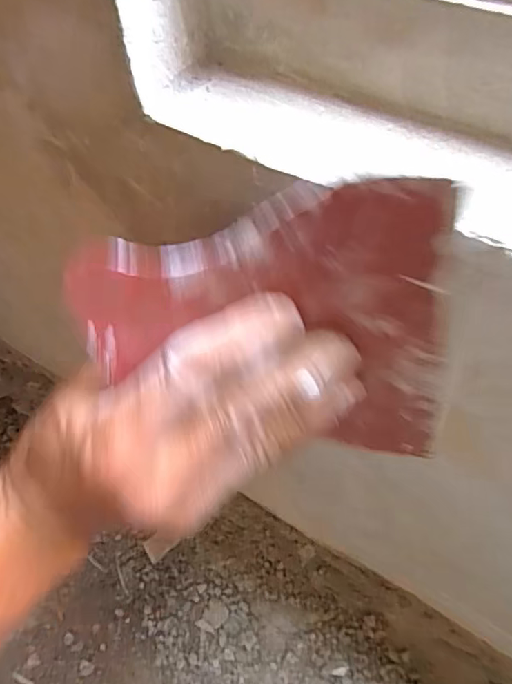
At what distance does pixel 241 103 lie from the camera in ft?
0.611

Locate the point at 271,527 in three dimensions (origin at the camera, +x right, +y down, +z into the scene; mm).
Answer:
(19, 223, 623)

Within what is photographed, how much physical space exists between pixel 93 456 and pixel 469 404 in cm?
15.2

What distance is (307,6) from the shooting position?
164mm

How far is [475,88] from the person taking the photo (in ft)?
0.513

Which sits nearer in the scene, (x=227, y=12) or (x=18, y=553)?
(x=227, y=12)

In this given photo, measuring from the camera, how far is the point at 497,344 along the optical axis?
0.175m

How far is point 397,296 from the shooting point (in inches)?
7.05

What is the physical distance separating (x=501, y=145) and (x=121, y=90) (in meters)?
0.129

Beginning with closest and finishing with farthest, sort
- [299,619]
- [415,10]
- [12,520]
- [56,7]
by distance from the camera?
[415,10] < [56,7] < [12,520] < [299,619]

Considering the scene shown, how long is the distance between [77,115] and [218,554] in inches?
22.22

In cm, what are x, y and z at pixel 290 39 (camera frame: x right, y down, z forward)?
(1.2, -10.3, 17.7)

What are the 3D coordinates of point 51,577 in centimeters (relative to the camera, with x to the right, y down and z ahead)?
(-10.0, 11.5, 25.3)

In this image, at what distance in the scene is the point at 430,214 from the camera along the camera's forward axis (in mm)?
145

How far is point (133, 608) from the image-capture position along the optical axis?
657 millimetres

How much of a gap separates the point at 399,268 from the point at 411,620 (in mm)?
548

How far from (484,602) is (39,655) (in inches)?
20.83

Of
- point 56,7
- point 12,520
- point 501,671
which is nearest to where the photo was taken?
point 56,7

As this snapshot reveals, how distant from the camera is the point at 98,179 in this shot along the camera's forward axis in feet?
0.783

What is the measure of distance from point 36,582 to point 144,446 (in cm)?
10.7

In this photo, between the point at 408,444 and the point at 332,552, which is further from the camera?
the point at 332,552

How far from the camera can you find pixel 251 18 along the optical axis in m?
0.180

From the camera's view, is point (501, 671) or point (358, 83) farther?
point (501, 671)
